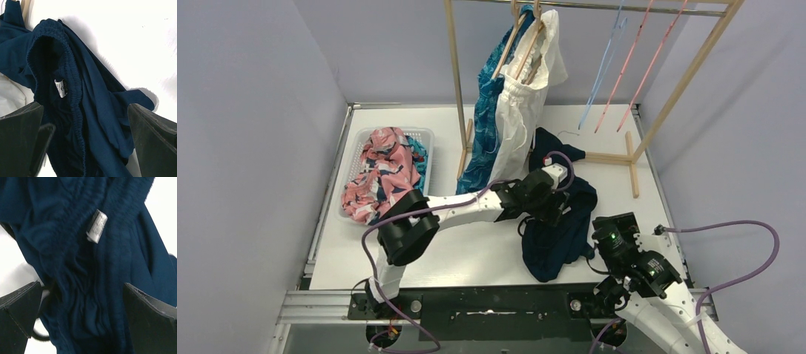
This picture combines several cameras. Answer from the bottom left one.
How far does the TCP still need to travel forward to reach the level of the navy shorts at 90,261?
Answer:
5.2 cm or so.
